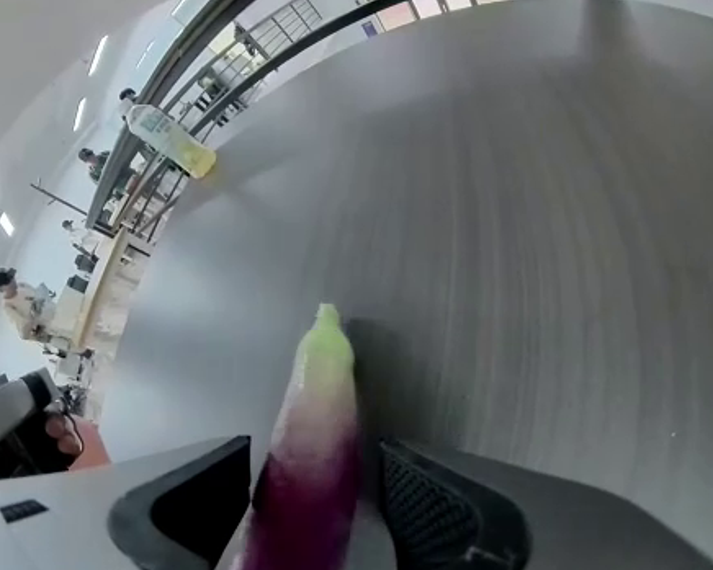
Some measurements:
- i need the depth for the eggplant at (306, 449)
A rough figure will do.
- 8 centimeters, roughly.
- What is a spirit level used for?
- Checking whether a surface is level
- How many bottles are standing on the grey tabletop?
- There is one bottle on the tabletop.
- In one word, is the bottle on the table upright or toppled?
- Upright
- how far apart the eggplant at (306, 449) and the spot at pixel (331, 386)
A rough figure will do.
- Roughly 3 centimeters.
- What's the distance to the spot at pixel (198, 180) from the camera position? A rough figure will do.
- Estimated at 45 centimeters.
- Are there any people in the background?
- Yes, there are.
